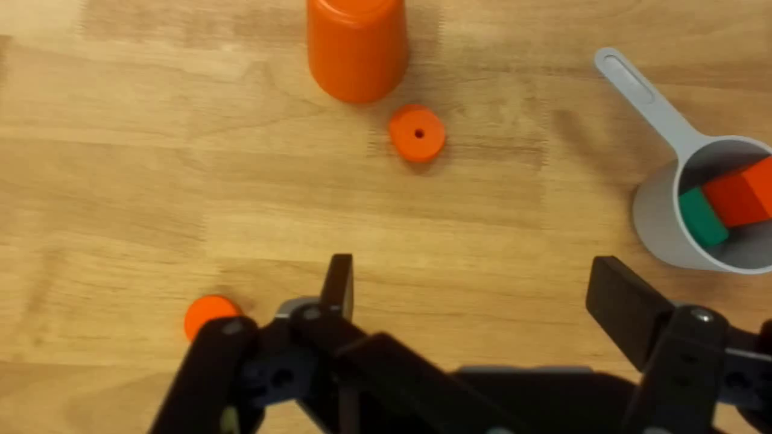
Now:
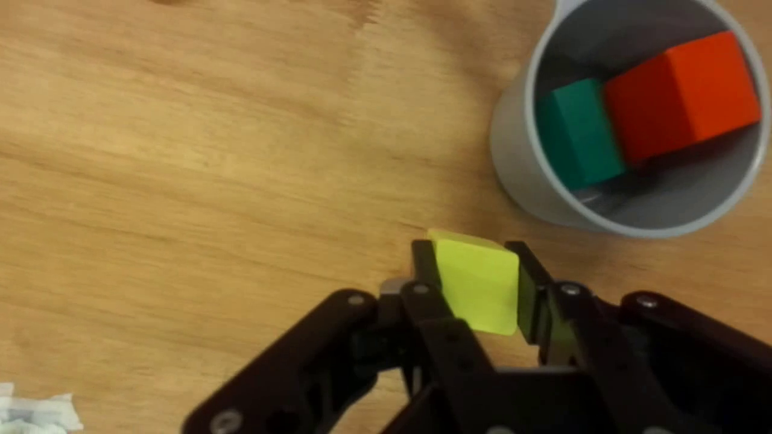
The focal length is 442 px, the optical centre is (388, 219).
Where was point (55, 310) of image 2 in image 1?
hidden
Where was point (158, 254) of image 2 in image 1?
[454, 324]
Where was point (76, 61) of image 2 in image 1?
[387, 218]
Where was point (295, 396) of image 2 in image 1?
on the gripper
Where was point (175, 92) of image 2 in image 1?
[444, 226]
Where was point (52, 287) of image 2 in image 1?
hidden
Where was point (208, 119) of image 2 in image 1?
[465, 239]
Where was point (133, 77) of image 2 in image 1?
[420, 222]
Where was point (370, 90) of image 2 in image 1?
[553, 205]
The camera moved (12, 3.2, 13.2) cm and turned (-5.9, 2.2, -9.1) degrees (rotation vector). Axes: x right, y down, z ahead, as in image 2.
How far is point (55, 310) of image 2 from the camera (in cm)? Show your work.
Match in image 1: hidden, so can't triangulate
Depth: about 18.0 cm
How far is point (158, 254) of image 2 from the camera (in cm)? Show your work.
Match in image 1: (454, 324)
Lens distortion: small
With the camera's turn undone = (454, 324) rotated by (5.9, -2.2, 9.1) degrees = (422, 284)
Disparity in x = 422 - 158 = 264 px
Pixels from centre = 422 - 388 = 34 px
Depth = (focal length * move right - pixels from centre * move ahead) / disparity = (442 * 12 - 34 * 13.2) / 264 = (5304 - 448.8) / 264 = 4855.2 / 264 = 18.4 cm
